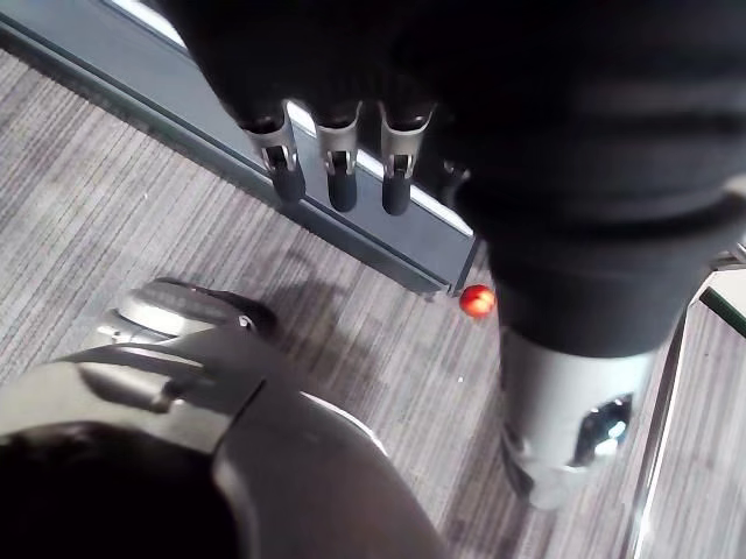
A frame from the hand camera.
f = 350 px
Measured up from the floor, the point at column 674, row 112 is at 55.7 centimetres.
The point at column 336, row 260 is 0.0 centimetres above the floor.
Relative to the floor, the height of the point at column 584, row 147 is 54.9 centimetres.
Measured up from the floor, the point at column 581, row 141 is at 54.9 centimetres.
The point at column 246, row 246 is 0.0 centimetres above the floor.
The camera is 59.0 centimetres above the floor.
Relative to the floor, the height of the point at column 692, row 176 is 55.4 centimetres.
